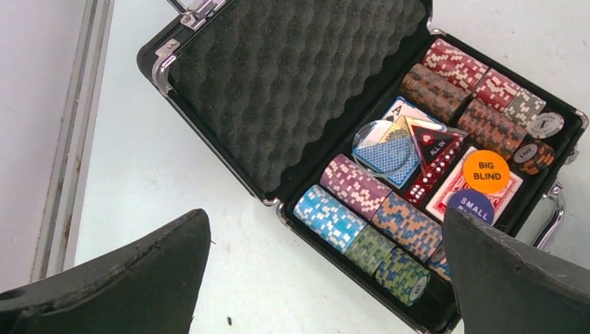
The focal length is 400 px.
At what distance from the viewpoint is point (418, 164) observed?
1.390ft

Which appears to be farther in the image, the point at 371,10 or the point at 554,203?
the point at 554,203

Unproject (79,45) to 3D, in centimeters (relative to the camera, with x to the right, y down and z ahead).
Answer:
(-31.9, -18.2, 62.5)

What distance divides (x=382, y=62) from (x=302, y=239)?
0.218 meters

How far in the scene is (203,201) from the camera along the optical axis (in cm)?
46.6

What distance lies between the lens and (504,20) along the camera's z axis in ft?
1.659

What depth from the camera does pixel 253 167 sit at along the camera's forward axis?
1.229ft

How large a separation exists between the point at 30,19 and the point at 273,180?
396 mm

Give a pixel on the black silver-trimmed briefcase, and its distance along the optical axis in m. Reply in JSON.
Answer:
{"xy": [305, 49], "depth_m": 0.346}

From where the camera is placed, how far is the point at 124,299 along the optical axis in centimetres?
9.1

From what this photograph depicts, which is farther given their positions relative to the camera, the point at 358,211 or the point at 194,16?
the point at 358,211

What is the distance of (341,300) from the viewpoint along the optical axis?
407 mm

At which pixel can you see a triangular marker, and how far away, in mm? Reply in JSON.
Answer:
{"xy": [430, 141], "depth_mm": 425}

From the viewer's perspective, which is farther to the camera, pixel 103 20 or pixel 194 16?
pixel 103 20

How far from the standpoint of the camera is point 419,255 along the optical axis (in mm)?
379

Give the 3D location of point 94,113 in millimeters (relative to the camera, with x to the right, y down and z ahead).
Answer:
(-259, -69, 543)

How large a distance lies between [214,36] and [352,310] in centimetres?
29.1

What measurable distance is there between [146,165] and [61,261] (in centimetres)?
14.9

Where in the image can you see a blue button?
[473, 206]

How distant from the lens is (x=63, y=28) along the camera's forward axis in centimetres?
60.3

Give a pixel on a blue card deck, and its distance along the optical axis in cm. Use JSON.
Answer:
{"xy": [389, 155], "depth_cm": 42.3}
